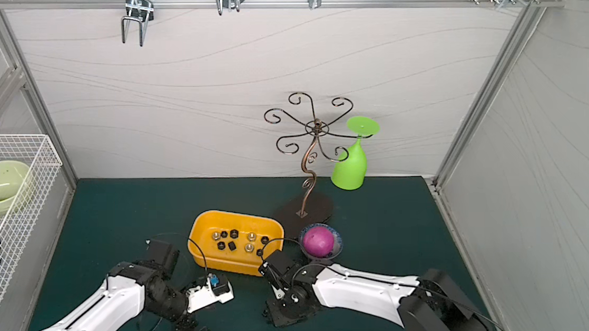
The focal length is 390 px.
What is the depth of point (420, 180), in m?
1.270
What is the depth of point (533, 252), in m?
0.790
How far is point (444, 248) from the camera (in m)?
1.098
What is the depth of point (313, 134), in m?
0.914
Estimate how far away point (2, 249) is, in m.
0.627
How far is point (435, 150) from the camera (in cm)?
118.3
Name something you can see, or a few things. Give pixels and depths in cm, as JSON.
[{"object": "brown metal cup stand", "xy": [317, 130], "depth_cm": 90.3}, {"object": "small blue patterned bowl", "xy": [320, 240], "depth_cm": 100.1}, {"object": "magenta ball", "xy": [318, 241], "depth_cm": 100.4}, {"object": "green plastic goblet", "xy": [347, 173], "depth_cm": 95.7}]
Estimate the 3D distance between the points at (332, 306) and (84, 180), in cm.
92.8
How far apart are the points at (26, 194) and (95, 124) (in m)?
0.470
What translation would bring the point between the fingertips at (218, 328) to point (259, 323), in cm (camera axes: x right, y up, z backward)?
9.1, -2.1, -11.6
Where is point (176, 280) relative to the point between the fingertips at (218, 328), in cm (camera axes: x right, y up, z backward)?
-7.7, 11.4, 7.3
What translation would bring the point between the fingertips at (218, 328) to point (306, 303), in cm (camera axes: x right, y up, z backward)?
16.6, 8.1, 12.6
